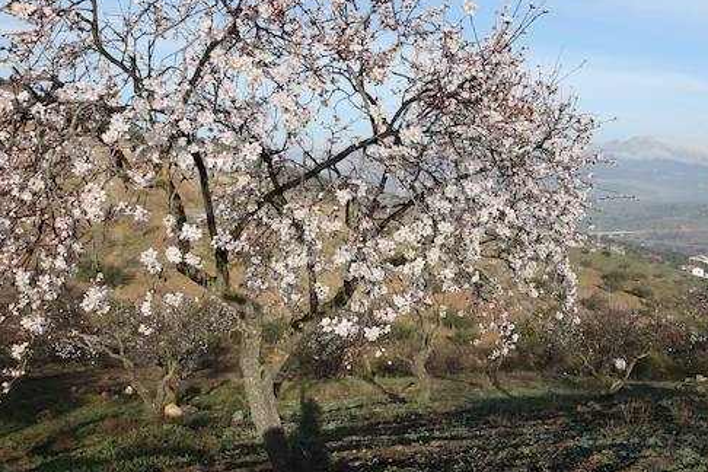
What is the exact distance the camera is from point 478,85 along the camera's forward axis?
10157mm

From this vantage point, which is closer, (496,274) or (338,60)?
(338,60)

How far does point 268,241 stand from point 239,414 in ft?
57.3

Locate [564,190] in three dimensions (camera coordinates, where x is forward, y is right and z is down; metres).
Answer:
(13.45, 4.75, -1.04)

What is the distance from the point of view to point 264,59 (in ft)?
34.0

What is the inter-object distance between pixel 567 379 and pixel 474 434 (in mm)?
26650

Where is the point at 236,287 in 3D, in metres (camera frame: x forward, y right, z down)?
(11.93, -2.13, 0.94)

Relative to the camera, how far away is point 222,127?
35.8 ft

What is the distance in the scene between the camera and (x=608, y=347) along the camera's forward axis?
139ft

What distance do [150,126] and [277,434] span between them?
6246 mm

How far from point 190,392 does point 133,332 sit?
4.79 meters

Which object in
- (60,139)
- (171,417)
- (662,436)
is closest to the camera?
(60,139)

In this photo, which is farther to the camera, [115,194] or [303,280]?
[303,280]

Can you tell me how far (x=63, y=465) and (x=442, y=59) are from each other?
18.8 meters

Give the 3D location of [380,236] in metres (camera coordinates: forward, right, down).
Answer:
(11.25, 0.52, 0.00)

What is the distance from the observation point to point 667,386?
35138 mm

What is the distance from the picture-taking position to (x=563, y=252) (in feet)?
43.4

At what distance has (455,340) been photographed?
52.6 metres

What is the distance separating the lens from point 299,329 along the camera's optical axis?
12.3 m

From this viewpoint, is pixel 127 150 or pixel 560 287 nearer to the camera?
pixel 127 150

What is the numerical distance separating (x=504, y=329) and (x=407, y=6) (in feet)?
21.9

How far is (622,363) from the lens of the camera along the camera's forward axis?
3797 centimetres

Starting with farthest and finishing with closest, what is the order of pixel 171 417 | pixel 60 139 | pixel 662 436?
pixel 171 417, pixel 662 436, pixel 60 139
